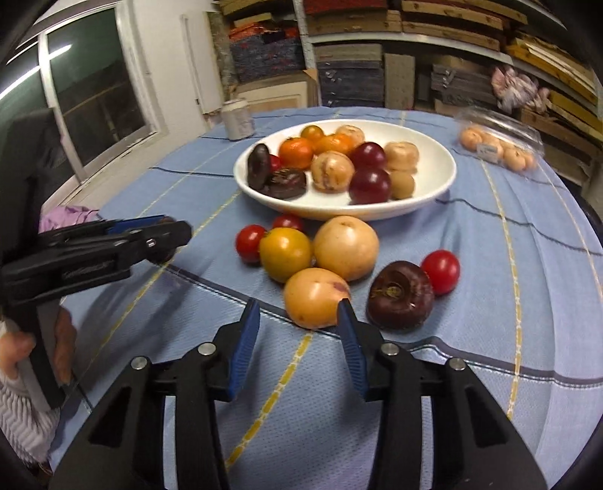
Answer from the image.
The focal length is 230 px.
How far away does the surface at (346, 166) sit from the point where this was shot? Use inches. Roughly 8.3in.
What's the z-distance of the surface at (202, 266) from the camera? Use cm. Roughly 19.7cm from the viewpoint.
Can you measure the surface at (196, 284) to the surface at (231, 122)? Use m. Around 0.387m, point to point.
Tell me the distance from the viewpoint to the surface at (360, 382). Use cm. Depth: 6.7cm.
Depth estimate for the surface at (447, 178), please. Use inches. Estimated at 7.2in.
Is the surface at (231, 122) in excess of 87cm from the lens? nope
